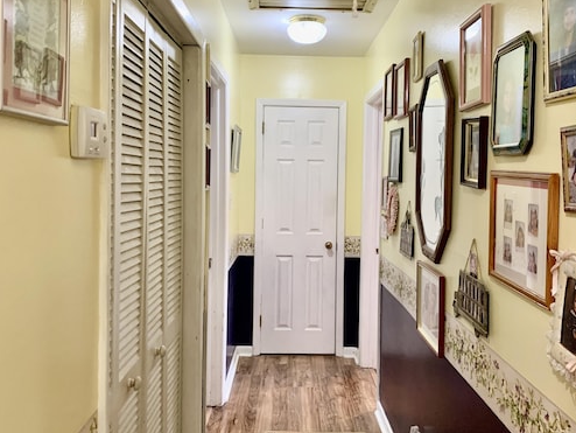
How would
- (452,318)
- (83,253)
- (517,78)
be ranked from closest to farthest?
(83,253), (517,78), (452,318)

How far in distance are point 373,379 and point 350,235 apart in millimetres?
1078

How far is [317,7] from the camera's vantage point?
2.81 meters

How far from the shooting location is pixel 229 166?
3.27 metres

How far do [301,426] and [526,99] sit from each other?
239cm

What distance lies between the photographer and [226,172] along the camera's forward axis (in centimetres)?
317

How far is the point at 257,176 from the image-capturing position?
401 cm

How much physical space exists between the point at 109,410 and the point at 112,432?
8.8 inches

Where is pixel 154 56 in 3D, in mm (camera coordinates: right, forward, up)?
(-440, 1675, 527)

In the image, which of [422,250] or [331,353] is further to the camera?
[331,353]

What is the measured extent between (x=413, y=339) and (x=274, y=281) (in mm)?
1870

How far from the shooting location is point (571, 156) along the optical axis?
3.38 feet

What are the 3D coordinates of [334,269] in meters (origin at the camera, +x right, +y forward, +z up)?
(0.36, 4.07, -0.41)

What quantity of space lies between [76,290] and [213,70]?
184 centimetres

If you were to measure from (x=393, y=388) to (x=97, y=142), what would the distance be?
2239mm

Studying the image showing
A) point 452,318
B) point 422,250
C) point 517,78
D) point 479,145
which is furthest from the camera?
point 422,250

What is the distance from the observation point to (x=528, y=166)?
1242mm

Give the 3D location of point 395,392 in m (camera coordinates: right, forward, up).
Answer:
(0.56, 2.70, -0.91)

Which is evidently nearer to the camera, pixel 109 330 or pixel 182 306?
pixel 109 330

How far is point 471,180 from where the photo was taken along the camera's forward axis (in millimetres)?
1600

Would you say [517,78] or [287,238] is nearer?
[517,78]

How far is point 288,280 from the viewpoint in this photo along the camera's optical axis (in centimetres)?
409

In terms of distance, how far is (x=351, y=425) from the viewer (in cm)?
304
